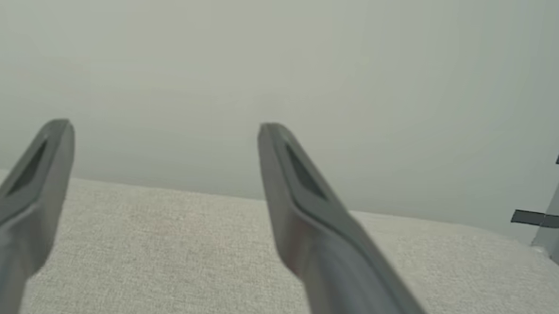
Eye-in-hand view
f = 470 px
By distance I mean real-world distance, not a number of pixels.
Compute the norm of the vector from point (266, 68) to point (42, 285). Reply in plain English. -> roughly 0.385 m
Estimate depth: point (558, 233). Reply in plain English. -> 0.724 m, roughly.
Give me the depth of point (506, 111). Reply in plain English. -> Maybe 0.634 m.
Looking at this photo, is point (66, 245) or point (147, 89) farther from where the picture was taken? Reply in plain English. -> The more distant is point (147, 89).
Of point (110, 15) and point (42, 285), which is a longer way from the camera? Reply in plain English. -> That's point (110, 15).
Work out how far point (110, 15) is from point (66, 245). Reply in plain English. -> They're about 0.333 m apart.
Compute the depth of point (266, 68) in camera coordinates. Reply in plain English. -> Point (266, 68) sits about 0.612 m away.
